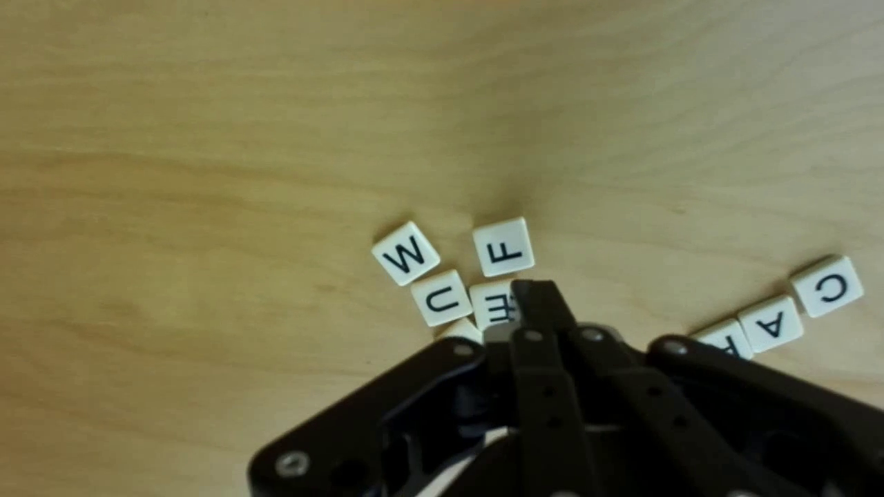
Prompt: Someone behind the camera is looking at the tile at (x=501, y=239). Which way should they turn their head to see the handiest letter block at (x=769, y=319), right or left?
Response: right

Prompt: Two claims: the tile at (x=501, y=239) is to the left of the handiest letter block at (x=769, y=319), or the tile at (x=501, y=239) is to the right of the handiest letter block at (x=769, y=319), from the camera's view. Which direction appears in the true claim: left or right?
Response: left

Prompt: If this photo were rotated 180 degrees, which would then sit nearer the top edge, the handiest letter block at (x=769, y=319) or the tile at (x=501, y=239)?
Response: the handiest letter block

